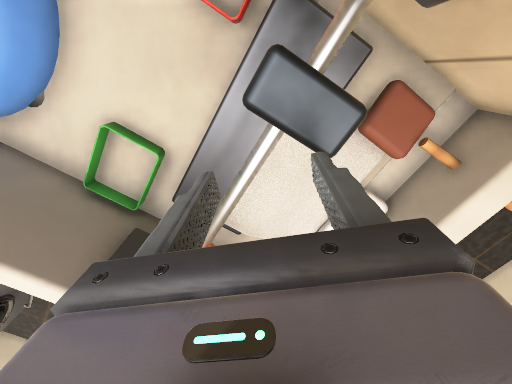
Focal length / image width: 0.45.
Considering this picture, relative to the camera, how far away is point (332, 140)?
19.0 cm

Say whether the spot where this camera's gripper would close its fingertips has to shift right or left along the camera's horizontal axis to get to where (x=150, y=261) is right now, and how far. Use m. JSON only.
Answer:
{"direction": "left", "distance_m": 0.040}

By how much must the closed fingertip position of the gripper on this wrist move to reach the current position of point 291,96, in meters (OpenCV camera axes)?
(0.020, -0.058, -0.009)

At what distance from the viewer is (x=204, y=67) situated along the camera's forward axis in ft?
1.174

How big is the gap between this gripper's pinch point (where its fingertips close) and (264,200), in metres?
0.237

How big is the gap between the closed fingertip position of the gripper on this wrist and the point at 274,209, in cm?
25.4

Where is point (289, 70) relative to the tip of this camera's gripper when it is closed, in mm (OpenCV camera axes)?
(18, -73, -17)

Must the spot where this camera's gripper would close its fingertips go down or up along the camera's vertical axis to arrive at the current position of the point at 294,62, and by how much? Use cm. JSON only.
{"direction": "up", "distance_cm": 7.8}

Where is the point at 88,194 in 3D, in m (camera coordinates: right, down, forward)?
(-0.304, 0.005, 0.437)

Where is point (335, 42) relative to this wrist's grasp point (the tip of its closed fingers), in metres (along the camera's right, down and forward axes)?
(0.064, -0.119, 0.026)

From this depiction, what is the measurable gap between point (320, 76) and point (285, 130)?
0.045 meters

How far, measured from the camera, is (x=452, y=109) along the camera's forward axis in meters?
0.380

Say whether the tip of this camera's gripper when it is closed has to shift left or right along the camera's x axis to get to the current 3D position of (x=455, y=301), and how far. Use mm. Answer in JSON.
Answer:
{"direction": "right", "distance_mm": 32}

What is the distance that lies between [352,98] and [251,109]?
2.97 inches

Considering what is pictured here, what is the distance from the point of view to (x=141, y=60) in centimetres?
35.7

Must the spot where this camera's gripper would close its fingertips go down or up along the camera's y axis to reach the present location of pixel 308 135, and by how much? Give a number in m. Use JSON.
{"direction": "up", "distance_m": 0.032}

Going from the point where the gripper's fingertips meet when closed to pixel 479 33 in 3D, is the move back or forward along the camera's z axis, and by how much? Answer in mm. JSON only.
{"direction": "forward", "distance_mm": 33}

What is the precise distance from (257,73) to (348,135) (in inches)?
3.29

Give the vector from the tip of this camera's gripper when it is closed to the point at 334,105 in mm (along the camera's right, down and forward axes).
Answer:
(52, -52, -8)

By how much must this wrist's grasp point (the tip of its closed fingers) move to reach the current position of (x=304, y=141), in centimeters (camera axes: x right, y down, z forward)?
(3.3, -2.9, 0.7)
